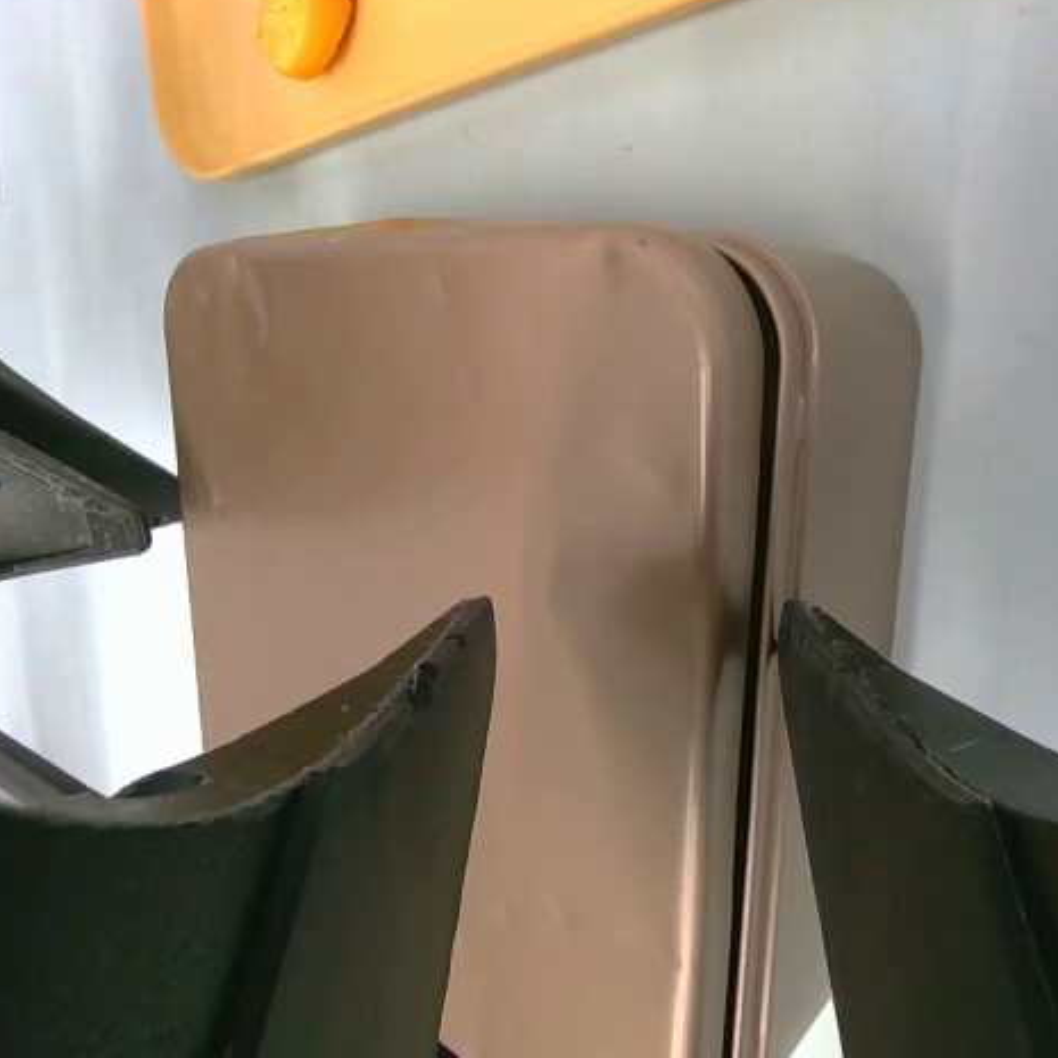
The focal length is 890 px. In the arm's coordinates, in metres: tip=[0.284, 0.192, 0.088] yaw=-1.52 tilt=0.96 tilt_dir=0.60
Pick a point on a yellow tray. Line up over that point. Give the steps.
Yellow tray: pixel (437, 32)
Where the gripper would land: (635, 619)
Gap right in the image ≈ -0.109 m
Gap up in the image ≈ 0.139 m
Image right, in the arm's axes = (cos(yaw), sin(yaw)) = (cos(-1.52), sin(-1.52)) = (0.051, -0.999)
Image up, in the arm's axes = (-sin(yaw), cos(yaw)) = (0.999, 0.051)
Move = gap right × image right + gap up × image up = -0.109 × (0.051, -0.999) + 0.139 × (0.999, 0.051) = (0.133, 0.116) m
Target = tip + move = (0.284, 0.192) + (0.133, 0.116) = (0.417, 0.308) m
Length of the move = √(0.133² + 0.116²) = 0.176 m
Lined up to begin with (within 0.02 m)? 0.176 ≥ 0.02, so no
